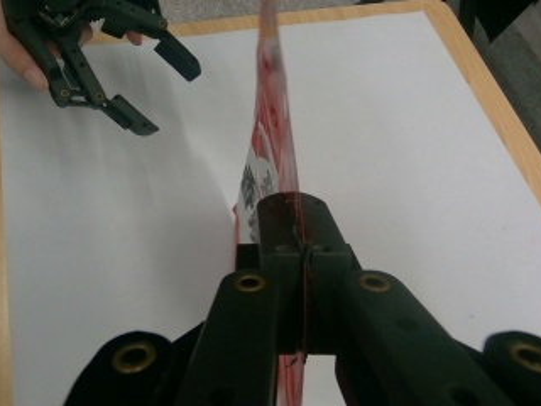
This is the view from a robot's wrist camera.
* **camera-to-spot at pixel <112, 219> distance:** 12.4in
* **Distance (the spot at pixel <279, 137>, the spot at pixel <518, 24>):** 72.5in
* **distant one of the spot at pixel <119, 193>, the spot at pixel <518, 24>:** the spot at pixel <518, 24>
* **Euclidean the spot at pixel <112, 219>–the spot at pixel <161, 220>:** 1.6in
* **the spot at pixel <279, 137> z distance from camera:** 4.8in
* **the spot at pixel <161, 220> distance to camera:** 12.6in
